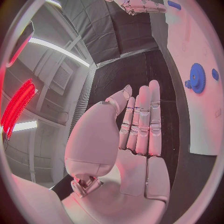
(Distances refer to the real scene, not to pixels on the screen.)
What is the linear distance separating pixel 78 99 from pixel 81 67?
1164 millimetres

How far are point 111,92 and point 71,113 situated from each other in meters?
1.314

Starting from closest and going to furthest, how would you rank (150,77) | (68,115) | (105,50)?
(150,77)
(105,50)
(68,115)

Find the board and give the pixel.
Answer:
(196,37)

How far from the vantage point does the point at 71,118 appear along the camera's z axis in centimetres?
156.6

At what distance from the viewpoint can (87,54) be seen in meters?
2.055

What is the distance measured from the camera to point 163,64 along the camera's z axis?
71.3 cm

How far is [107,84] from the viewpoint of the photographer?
3.837ft

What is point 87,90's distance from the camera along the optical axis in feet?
4.910

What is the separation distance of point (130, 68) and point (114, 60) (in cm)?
52.8

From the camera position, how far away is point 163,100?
647 mm

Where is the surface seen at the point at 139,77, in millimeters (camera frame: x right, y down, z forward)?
(392, -420, 863)

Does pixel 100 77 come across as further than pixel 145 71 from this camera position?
Yes

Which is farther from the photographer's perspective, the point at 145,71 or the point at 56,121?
the point at 56,121

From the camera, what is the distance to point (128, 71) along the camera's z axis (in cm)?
99.6

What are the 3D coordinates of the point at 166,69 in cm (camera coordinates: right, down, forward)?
(79.2, -51.0, 67.3)

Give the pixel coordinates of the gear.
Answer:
[197,77]

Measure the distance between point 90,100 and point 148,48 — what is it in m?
1.457

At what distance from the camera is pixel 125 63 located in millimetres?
1074
